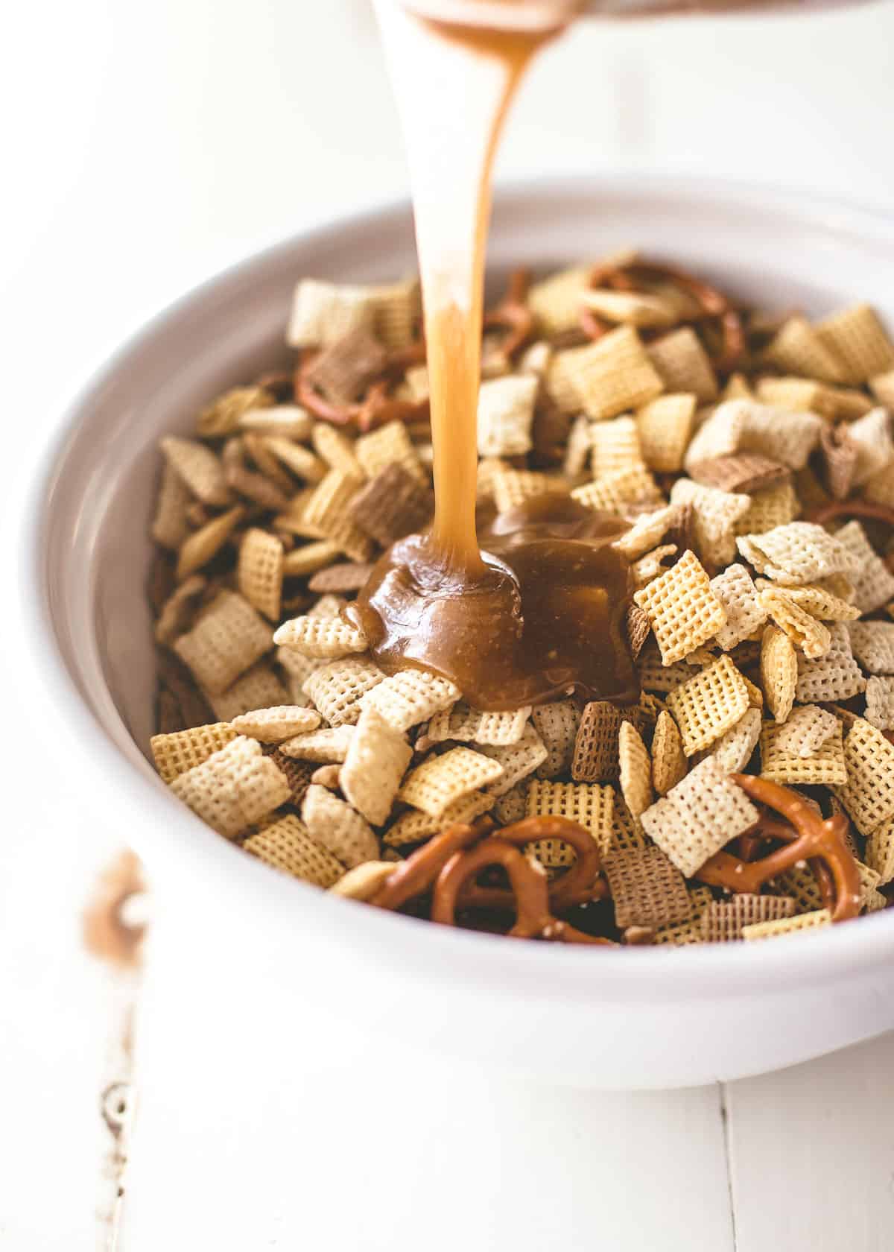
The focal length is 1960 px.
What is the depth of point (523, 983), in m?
0.368
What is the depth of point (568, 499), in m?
0.484
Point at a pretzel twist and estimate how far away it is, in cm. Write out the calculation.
Pixel: (522, 873)
Opposite edges: (392, 873), (605, 883)
Size in the image = √((605 − 392)² + (883 − 873)²) = 213 px
Real size ≈ 4.4 cm
Distance = focal length × real size ÷ size in the image = 1960 × 4.4 ÷ 213 = 40.5 cm
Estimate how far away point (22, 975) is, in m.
0.464
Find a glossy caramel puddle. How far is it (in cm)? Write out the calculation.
Pixel: (511, 609)
Opposite edges: (351, 616), (626, 601)
Size in the image = √((626 − 351)² + (616 − 601)²) = 275 px
Real size ≈ 6.4 cm
Distance = focal length × real size ÷ size in the image = 1960 × 6.4 ÷ 275 = 45.6 cm
